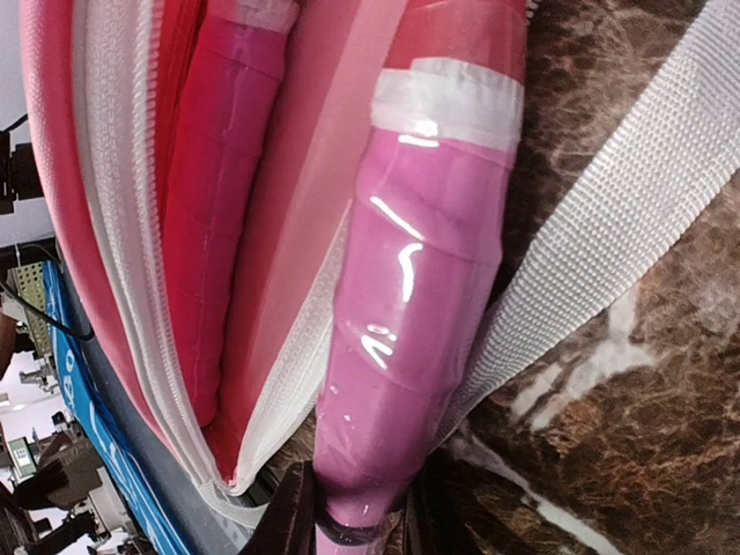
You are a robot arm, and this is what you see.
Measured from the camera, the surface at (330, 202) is 9 cm away.
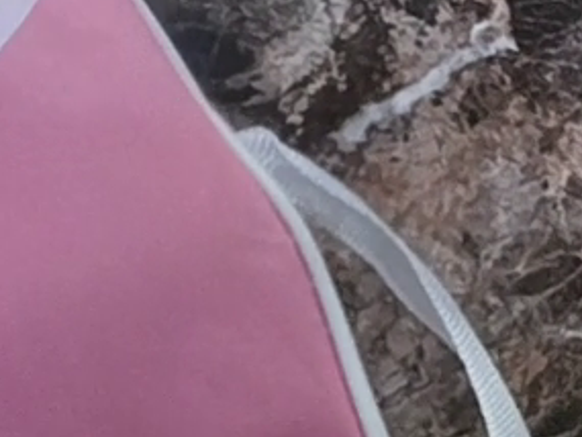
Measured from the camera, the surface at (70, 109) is 11 cm away.
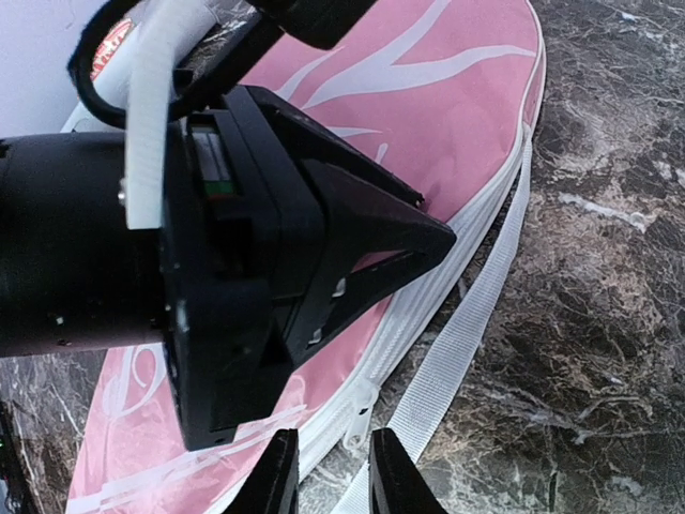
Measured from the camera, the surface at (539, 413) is 12 cm away.
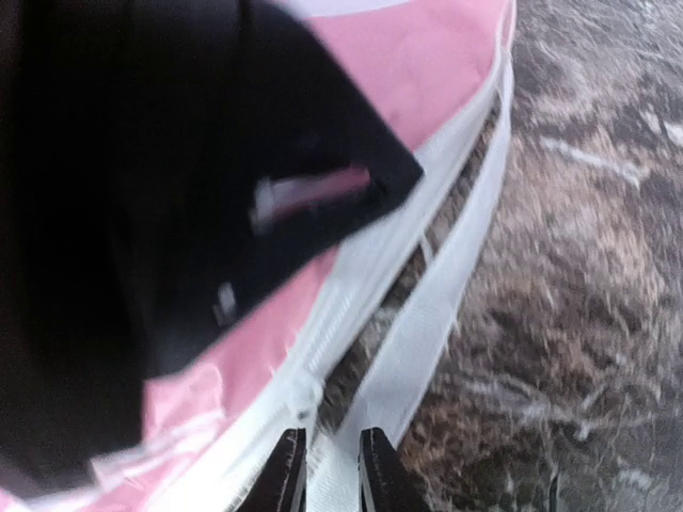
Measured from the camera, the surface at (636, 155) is 10 cm away.
